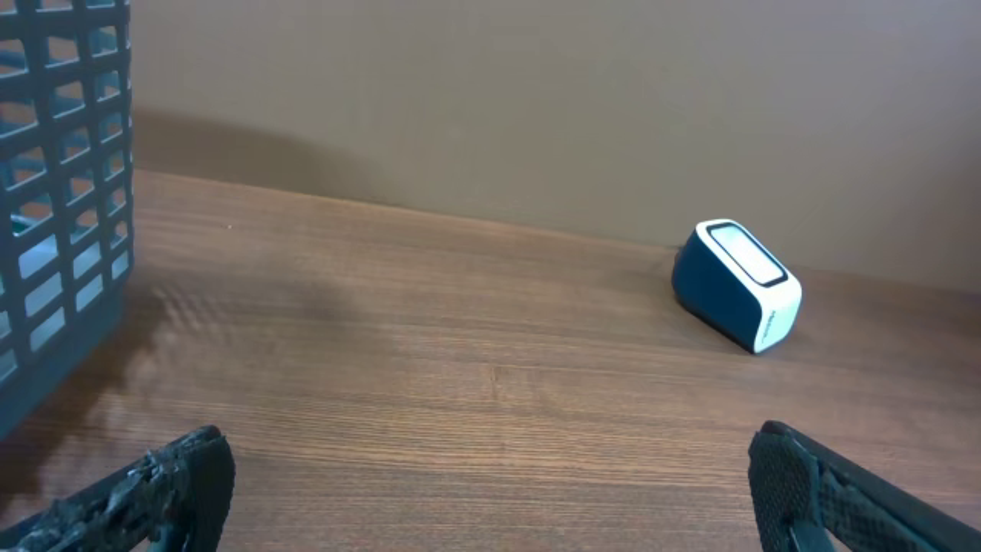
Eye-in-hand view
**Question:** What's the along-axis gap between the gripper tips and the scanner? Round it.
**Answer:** 34 centimetres.

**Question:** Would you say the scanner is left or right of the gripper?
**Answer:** Right.

